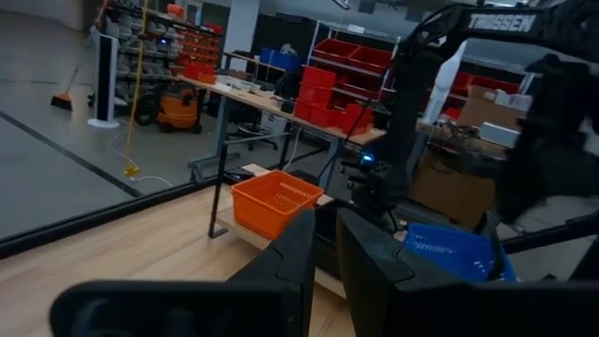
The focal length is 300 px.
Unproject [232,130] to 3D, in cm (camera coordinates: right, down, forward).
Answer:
(-90.8, -53.5, 399.3)

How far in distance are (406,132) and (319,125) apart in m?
1.640

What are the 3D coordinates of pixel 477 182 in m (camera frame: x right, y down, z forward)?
(1.283, 0.079, 2.193)

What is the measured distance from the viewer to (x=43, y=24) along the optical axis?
4.584m

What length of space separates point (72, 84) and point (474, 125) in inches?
186.11

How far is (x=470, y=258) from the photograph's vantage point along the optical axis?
0.505 m

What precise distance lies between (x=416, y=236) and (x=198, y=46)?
12.645ft

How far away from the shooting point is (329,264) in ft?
1.476

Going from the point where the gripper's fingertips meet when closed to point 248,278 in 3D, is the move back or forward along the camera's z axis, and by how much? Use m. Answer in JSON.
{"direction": "back", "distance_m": 0.051}

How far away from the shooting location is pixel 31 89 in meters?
3.647

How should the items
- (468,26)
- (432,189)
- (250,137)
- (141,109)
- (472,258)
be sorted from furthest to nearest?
(250,137)
(141,109)
(432,189)
(472,258)
(468,26)

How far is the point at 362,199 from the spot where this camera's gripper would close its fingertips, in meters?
0.510

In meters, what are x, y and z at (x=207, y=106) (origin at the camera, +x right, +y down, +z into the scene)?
(-1.413, -0.974, 4.535)

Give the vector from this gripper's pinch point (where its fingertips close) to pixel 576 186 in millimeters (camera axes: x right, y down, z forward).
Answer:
(308, -1, 238)

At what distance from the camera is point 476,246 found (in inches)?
20.10

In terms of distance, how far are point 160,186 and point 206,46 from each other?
220.6 cm

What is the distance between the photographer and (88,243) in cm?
45.2

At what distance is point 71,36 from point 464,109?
18.306 feet

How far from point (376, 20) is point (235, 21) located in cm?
208.5

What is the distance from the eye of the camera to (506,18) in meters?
0.406

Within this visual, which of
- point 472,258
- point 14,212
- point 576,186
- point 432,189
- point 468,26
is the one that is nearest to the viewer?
point 576,186

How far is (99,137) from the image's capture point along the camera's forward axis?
9.601 feet

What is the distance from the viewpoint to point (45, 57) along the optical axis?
421.8 centimetres

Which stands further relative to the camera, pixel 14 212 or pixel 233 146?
pixel 233 146

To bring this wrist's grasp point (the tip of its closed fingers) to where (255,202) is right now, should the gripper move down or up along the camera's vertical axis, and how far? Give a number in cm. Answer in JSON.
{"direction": "down", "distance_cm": 3.1}

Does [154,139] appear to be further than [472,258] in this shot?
Yes

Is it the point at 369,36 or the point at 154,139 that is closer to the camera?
the point at 154,139
